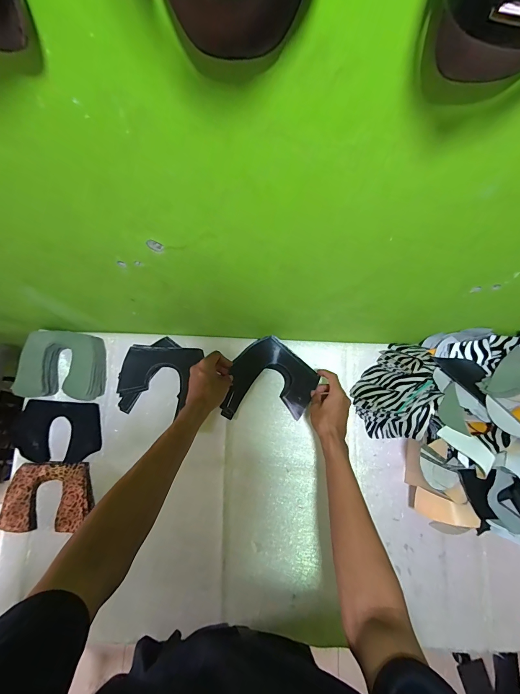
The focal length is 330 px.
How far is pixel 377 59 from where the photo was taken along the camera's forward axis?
0.221 metres

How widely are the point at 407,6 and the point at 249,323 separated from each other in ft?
1.726

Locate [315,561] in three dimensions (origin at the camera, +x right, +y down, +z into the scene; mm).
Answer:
(110, 428, 620)

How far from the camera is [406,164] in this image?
29.5 cm

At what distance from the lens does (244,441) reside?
2.233 ft

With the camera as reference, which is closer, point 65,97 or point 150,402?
point 65,97

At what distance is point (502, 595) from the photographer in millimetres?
592

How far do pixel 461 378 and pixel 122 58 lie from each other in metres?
0.680

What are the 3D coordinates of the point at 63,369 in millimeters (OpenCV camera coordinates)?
(-421, 53, 734)

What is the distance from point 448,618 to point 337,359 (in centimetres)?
55.1

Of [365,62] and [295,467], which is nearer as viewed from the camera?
[365,62]

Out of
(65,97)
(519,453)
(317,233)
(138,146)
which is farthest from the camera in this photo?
(519,453)

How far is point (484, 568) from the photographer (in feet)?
1.997

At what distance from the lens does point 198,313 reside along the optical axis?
2.113 feet

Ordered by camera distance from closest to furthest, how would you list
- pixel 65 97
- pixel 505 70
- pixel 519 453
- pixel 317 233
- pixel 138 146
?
pixel 505 70, pixel 65 97, pixel 138 146, pixel 317 233, pixel 519 453

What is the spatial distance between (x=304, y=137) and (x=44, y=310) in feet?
2.094

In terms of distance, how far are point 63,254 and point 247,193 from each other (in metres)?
0.268

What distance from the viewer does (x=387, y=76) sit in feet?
0.750

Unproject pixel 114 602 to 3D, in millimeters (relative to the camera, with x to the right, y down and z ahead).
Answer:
(-256, 454, 558)

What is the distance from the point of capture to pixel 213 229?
0.402 m

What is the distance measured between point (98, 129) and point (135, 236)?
0.144 metres

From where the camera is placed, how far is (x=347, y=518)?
44.5 centimetres

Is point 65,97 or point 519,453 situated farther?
point 519,453
